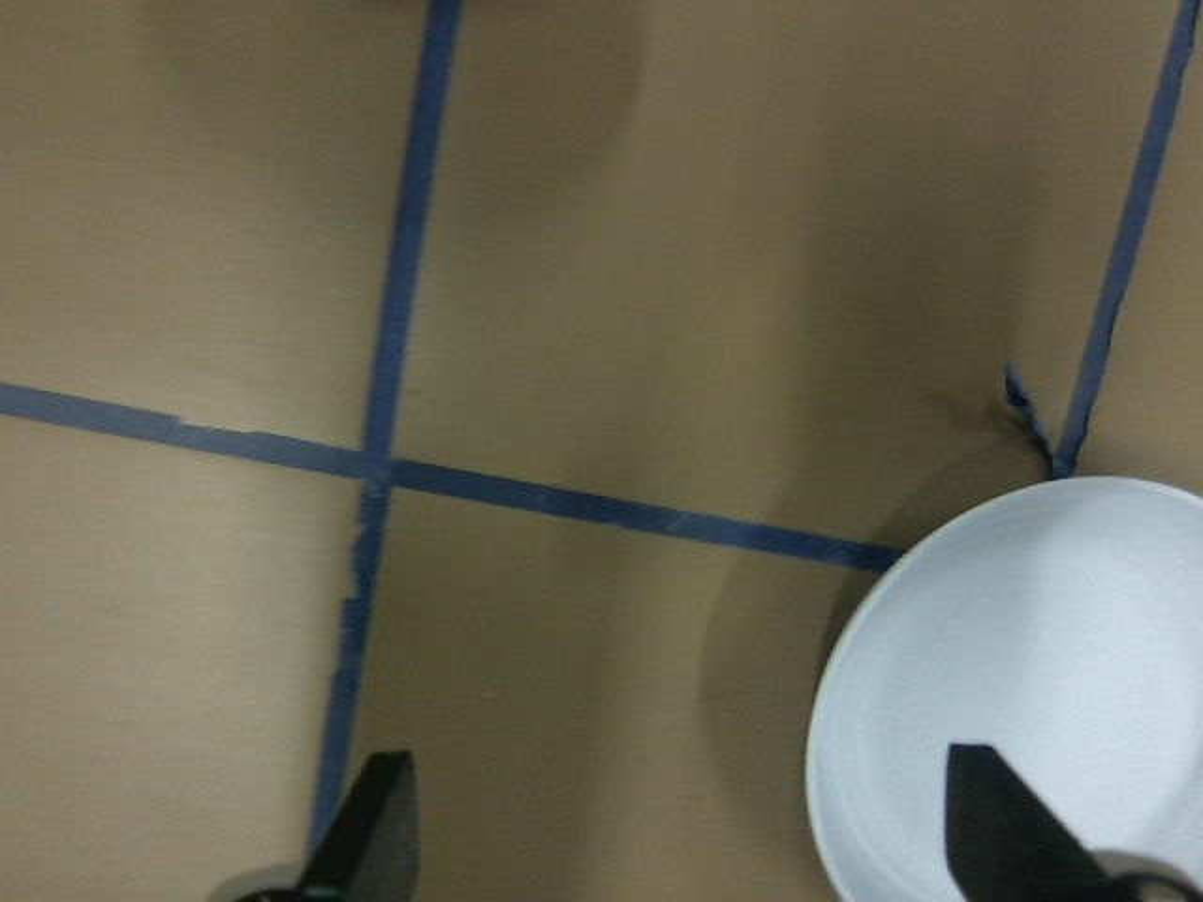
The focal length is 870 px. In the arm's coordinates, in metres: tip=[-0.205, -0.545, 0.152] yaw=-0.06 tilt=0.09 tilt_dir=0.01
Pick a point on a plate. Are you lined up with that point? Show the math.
Plate: at (1034, 630)
Where the gripper would land: (606, 573)
Gap right in the picture ≈ 0.161 m
Gap up in the picture ≈ -0.028 m
Picture right, in the arm's axes = (cos(yaw), sin(yaw)) = (cos(-0.06), sin(-0.06)) = (0.998, -0.060)
Picture up, in the arm's axes = (-sin(yaw), cos(yaw)) = (0.060, 0.998)
Move = gap right · picture right + gap up · picture up = 0.161 · (0.998, -0.060) + (-0.028) · (0.060, 0.998) = (0.159, -0.038) m
New position = tip + move = (-0.205, -0.545) + (0.159, -0.038) = (-0.046, -0.583) m
Distance to move = √(0.159² + (-0.038)²) = 0.163 m
Lined up (within 0.02 m)? 0.163 ≥ 0.02, so no
